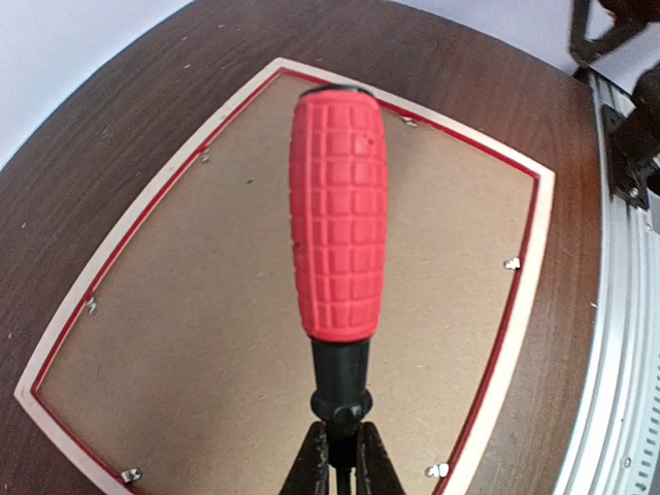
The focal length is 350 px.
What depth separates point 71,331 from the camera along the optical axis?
0.222 m

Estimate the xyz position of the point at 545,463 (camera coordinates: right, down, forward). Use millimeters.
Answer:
(165, 164, 210)

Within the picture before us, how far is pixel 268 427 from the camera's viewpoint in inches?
8.21

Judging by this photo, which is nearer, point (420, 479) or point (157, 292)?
point (420, 479)

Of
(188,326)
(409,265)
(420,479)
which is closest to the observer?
(420,479)

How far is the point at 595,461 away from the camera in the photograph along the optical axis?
20.8cm

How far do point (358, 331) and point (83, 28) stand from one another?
0.594 metres

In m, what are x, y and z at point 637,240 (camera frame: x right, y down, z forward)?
(0.353, -0.020, 0.305)

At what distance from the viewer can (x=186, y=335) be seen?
0.755 ft

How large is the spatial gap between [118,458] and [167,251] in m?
0.167

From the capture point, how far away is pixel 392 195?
290 mm

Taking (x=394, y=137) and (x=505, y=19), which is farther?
(x=505, y=19)

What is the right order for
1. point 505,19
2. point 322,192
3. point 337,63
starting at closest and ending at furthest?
point 322,192 → point 337,63 → point 505,19

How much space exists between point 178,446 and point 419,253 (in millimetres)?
229

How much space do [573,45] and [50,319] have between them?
43.4 centimetres

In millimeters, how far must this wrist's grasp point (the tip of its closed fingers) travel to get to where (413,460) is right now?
147

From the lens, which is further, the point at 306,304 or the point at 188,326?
the point at 188,326

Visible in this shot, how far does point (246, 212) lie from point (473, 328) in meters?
0.201

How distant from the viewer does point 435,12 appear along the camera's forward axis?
1.600ft

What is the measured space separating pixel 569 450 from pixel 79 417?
392mm

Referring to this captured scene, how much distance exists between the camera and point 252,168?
0.964 ft

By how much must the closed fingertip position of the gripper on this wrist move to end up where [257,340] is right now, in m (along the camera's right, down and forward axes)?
(-0.058, 0.005, 0.140)

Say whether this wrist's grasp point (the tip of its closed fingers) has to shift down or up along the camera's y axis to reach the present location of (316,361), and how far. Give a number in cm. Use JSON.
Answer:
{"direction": "up", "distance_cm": 2.8}

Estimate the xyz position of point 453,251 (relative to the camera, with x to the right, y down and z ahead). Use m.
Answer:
(0.093, -0.006, 0.271)

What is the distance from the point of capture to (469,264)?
26.8cm

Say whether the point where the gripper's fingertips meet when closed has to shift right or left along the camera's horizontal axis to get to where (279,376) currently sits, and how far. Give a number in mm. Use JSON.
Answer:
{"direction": "left", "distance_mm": 41}

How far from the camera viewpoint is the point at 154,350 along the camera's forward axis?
22.4cm
